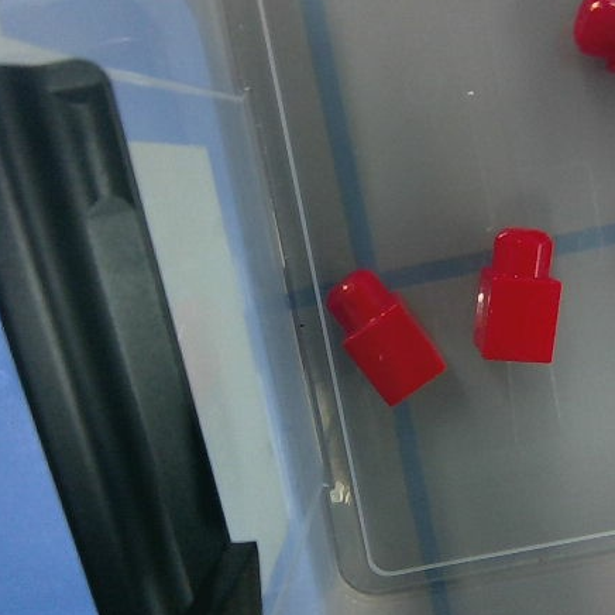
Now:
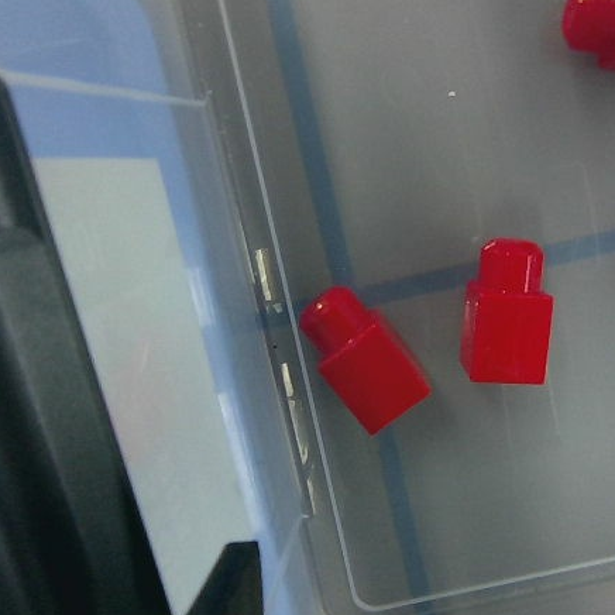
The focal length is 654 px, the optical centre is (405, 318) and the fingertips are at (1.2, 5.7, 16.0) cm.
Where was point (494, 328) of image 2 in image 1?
[506, 309]
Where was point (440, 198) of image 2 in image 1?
[458, 190]
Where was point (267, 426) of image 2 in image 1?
[293, 396]
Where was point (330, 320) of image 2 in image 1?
[354, 301]
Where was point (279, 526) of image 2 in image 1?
[304, 490]
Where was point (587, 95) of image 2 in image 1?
[595, 96]
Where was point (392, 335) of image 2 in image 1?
[411, 315]
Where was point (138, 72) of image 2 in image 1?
[187, 69]
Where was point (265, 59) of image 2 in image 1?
[299, 59]
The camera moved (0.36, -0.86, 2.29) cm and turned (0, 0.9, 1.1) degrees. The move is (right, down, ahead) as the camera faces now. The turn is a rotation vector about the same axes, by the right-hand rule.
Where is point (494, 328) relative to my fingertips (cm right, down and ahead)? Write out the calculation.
Match in image 1: (506, 309)
Lens distortion: small
Without the rotation = (506, 309) rotated by (0, -0.9, -1.1) degrees = (495, 307)
Shift in y = 307 - 328 = -21 px
Pixels from centre = 307 - 318 = -11 px
Depth = (focal length * move down - pixels from centre * move ahead) / shift = (654 * (-0.86) - (-11) * 2.29) / (-21) = (-562.44 - (-25.19)) / (-21) = -537.25 / (-21) = 25.6 cm
Right of the camera = (x - centre x) * depth / focal length = (494 - 405) * 25.6 / 654 = 3.5 cm
Down from the camera = (y - centre y) * depth / focal length = (328 - 318) * 25.6 / 654 = 0.4 cm
From the fingertips = (right, down, depth) - fingertips = (3.5, 0.4, 25.6) - (1.2, 5.7, 16.0) = (2.3, -5.3, 9.6) cm
Is that point where the fingertips would close? no
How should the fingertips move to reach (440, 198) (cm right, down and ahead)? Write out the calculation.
Match in image 1: (458, 190)
Lens distortion: small
Without the rotation = (458, 190) rotated by (0, -0.9, -1.1) degrees = (445, 189)
Shift in y = 189 - 198 = -9 px, too small to triangulate
Estimated depth ≈ 28.3 cm
Right of the camera = (x - centre x) * depth / focal length = (440 - 405) * 28.3 / 654 = 1.5 cm
Down from the camera = (y - centre y) * depth / focal length = (198 - 318) * 28.3 / 654 = -5.2 cm
From the fingertips = (right, down, depth) - fingertips = (1.5, -5.2, 28.3) - (1.2, 5.7, 16.0) = (0.3, -10.9, 12.3) cm
Is that point where the fingertips would close? no
